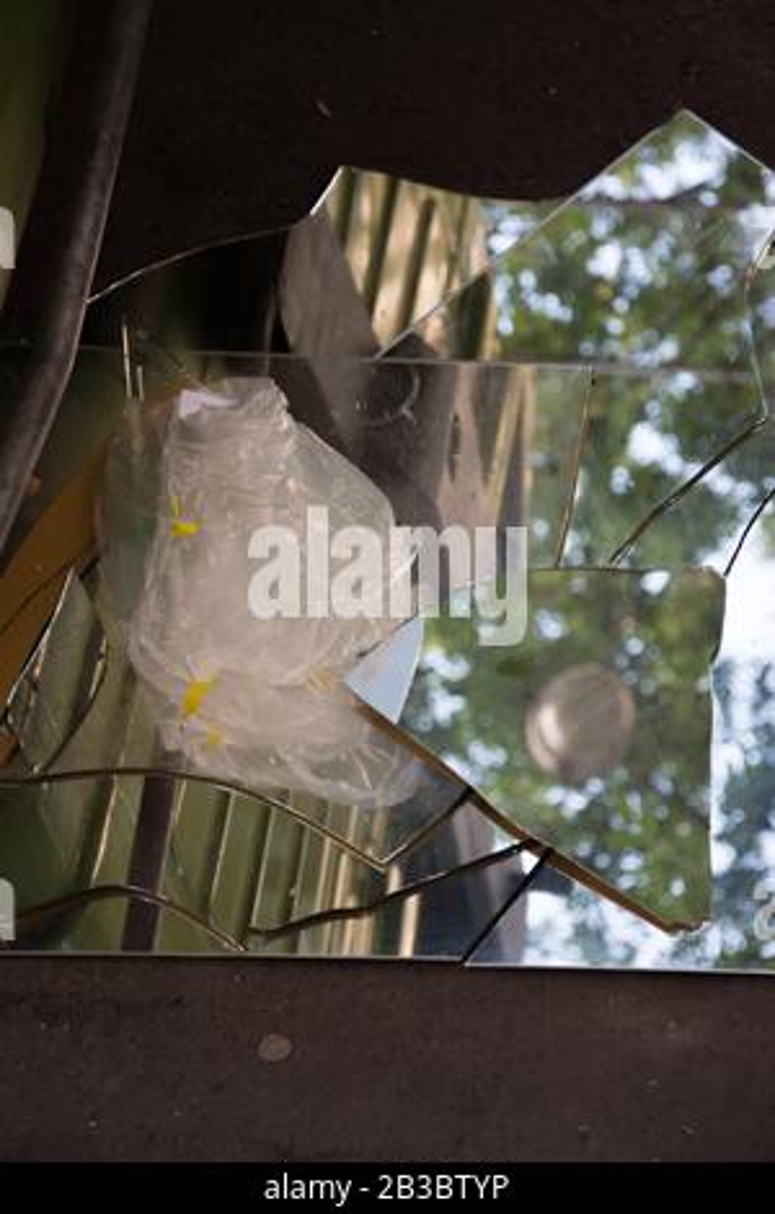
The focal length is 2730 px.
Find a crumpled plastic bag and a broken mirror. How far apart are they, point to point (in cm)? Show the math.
Crumpled plastic bag: pixel (202, 595), depth ≈ 177.3 cm
Broken mirror: pixel (585, 721), depth ≈ 177.4 cm
Difference in the image plane ≈ 26.1 cm
Depth difference = 177.4 - 177.3 = 0.1 cm
Straight-line distance = sqrt(difference in the image plane^2 + depth difference^2) = sqrt(26.1^2 + 0.1^2) = 26.1 cm
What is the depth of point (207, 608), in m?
1.771
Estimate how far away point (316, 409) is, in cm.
184.2
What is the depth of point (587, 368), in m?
1.848
